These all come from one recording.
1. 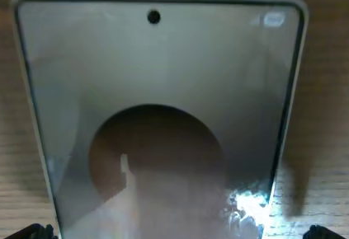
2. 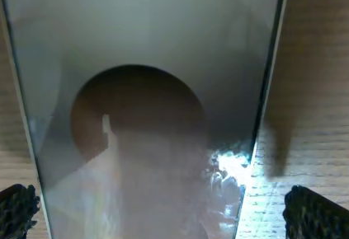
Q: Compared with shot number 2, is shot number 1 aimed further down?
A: no
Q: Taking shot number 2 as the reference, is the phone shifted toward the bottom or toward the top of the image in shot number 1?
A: toward the bottom
